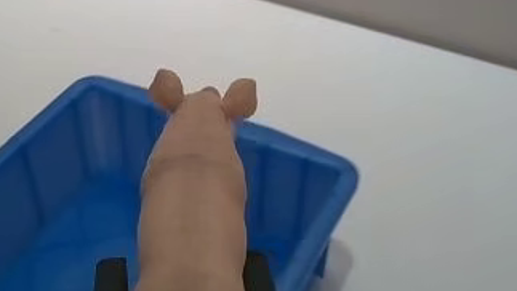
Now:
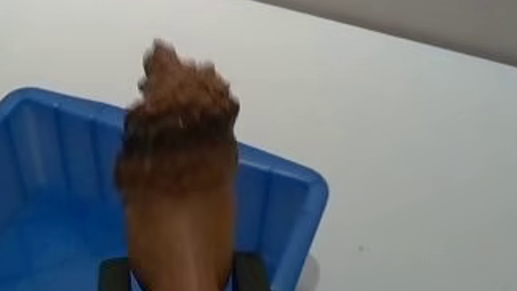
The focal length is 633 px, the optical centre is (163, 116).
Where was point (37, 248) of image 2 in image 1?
[93, 221]
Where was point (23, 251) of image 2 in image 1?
[80, 222]
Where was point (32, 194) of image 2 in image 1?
[93, 174]
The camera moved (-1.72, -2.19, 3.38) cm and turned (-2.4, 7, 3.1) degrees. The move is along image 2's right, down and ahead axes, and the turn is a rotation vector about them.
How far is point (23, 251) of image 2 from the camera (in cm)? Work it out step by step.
Match in image 1: (80, 222)
Lens distortion: small
Without the rotation = (80, 222) rotated by (2.4, -7, -3.1) degrees = (6, 204)
Shift in y = 204 − 251 = -47 px
Pixels from centre = 204 − 116 = 88 px
Depth = (focal length × move down − pixels from centre × move ahead) ÷ shift = (633 × (-2.19) − 88 × 3.38) ÷ (-47) = (-1386.27 − 297.44) ÷ (-47) = -1683.71 ÷ (-47) = 35.8 cm
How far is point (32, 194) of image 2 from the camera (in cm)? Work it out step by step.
Match in image 1: (93, 174)
Lens distortion: small
Without the rotation = (93, 174) rotated by (2.4, -7, -3.1) degrees = (16, 154)
Shift in y = 154 − 194 = -40 px
Pixels from centre = 154 − 116 = 38 px
Depth = (focal length × move down − pixels from centre × move ahead) ÷ shift = (633 × (-2.19) − 38 × 3.38) ÷ (-40) = (-1386.27 − 128.44) ÷ (-40) = -1514.71 ÷ (-40) = 37.9 cm
